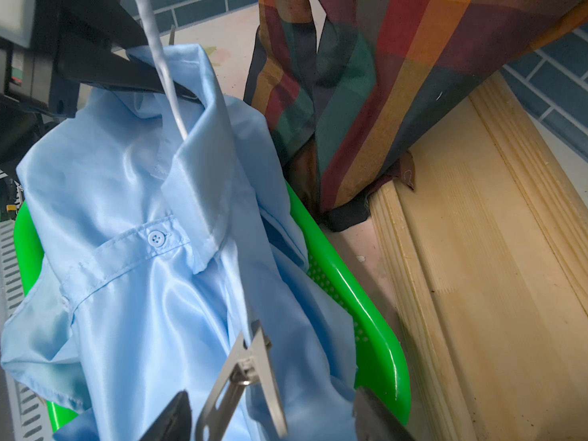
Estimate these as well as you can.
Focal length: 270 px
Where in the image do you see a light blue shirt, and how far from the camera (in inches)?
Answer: x=137, y=289, 7.5 inches
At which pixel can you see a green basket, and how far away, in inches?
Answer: x=376, y=331, 9.1 inches
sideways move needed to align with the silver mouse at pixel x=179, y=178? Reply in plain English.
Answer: There isn't a silver mouse in this view.
